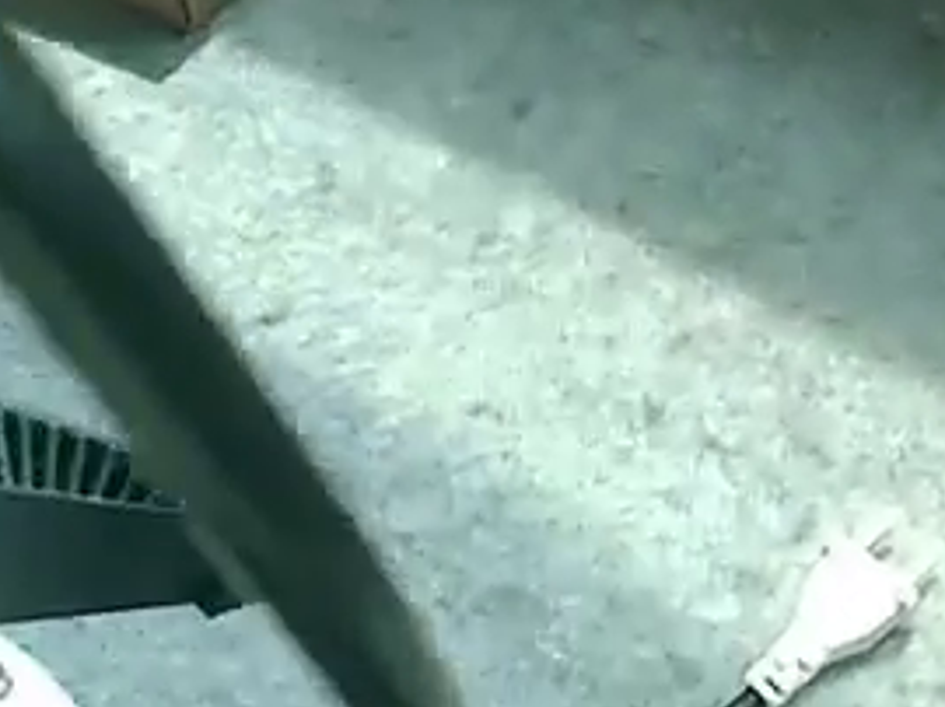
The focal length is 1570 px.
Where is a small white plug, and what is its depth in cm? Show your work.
Position in the image: (862, 589)
Opposite edges: (801, 584), (866, 649)
Apparent size = √((866 − 801)² + (649 − 584)²) = 92 px
Actual size ≈ 1.9 cm
Distance = focal length × actual size ÷ apparent size = 1570 × 1.9 ÷ 92 = 32.4 cm
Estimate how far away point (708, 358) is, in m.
0.374
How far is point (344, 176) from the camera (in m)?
0.405
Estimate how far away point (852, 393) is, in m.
0.368
